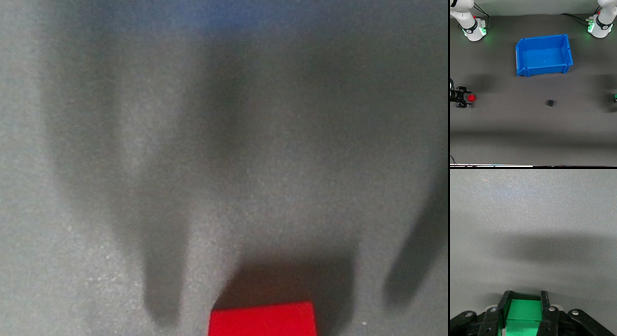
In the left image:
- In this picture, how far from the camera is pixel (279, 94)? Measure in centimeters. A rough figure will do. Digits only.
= 11
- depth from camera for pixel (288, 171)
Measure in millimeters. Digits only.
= 122
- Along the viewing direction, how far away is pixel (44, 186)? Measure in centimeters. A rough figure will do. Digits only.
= 13
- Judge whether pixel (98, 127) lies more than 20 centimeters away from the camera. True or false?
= false
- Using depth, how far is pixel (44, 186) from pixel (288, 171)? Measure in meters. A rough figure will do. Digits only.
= 0.07
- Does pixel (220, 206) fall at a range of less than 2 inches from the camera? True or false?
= false
